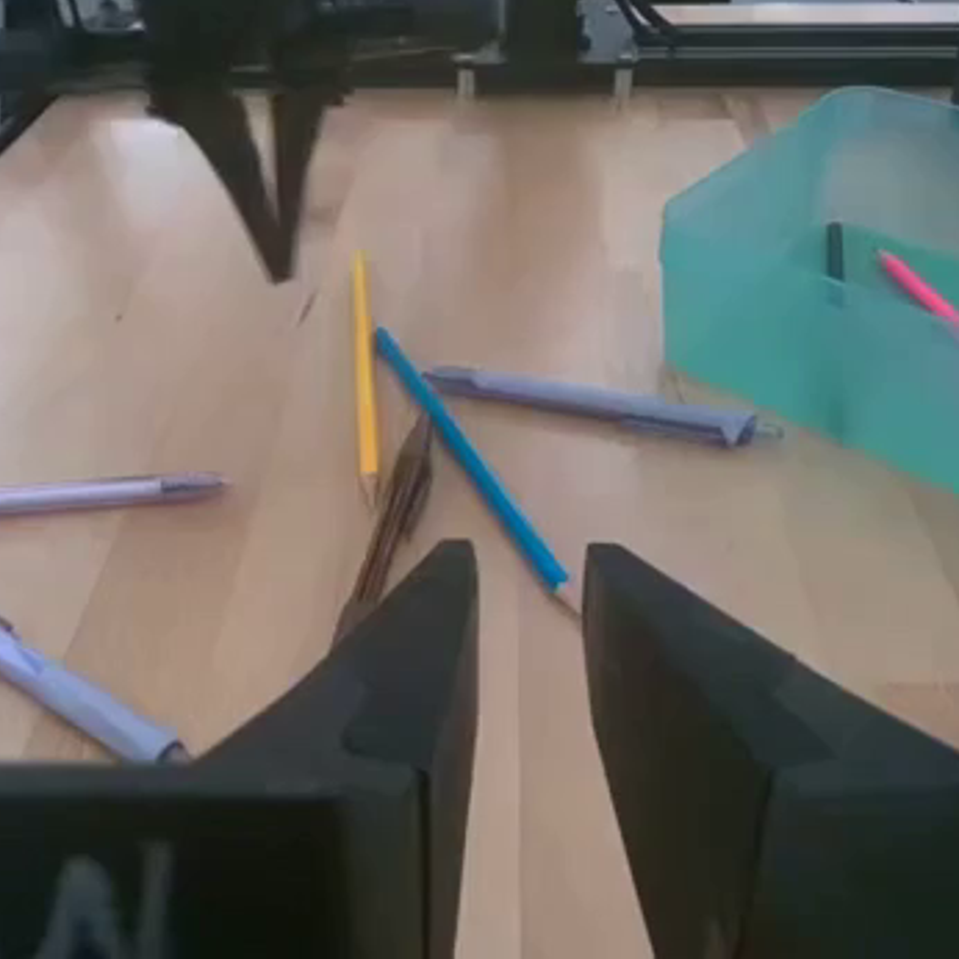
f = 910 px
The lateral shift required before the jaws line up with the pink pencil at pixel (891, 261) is 209 millimeters to the right.
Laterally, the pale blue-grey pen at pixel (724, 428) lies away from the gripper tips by 96 millimeters to the right.
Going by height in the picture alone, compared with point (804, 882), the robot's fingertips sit higher.
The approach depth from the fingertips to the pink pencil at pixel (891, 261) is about 351 millimeters.
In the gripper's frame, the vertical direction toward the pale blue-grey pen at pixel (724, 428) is down.
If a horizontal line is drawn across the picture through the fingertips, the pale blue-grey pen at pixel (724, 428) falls above it.
